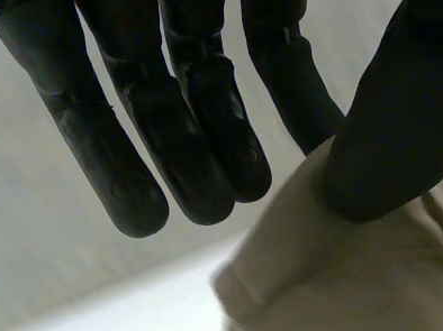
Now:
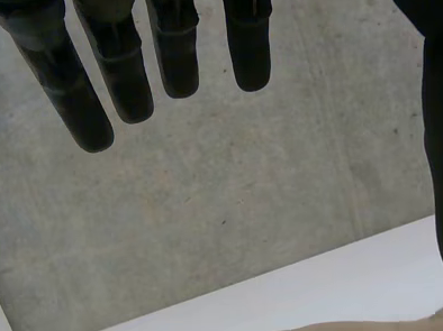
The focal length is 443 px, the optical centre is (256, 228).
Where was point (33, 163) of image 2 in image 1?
out of view
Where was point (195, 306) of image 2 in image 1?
[104, 308]
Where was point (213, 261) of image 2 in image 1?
[125, 252]
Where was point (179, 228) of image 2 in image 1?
[80, 213]
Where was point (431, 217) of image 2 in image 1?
hidden
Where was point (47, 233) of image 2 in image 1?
out of view
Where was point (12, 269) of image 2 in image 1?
out of view
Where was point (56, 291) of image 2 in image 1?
out of view
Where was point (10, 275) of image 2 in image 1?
out of view
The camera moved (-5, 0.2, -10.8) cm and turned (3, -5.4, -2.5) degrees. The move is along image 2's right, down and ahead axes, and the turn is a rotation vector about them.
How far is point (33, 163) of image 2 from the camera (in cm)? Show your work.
Match in image 1: out of view, so can't triangulate
Depth ≈ 64.0 cm
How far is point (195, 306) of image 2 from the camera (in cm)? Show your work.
Match in image 1: (104, 308)
Lens distortion: small
Corrected for the turn = (104, 308) rotated by (-3, 5.4, 2.5) degrees = (144, 324)
Shift in x = 144 − 195 = -51 px
Pixels from centre = 144 − 256 = -112 px
Depth = (focal length × move right − pixels from centre × move ahead) ÷ shift = (443 × (-5) − (-112) × (-10.8)) ÷ (-51) = (-2215 − 1209.6) ÷ (-51) = -3424.6 ÷ (-51) = 67.1 cm
